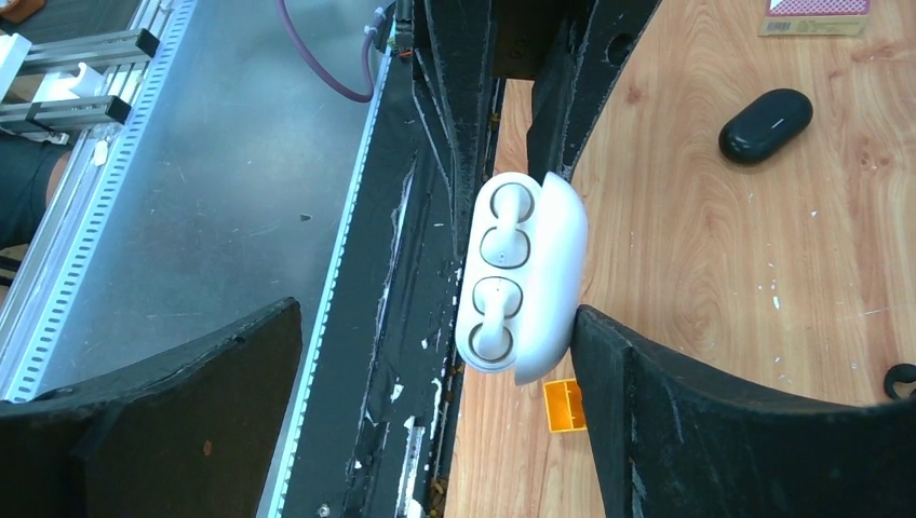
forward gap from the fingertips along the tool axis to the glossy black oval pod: 8 inches
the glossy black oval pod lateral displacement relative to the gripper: 9 inches right
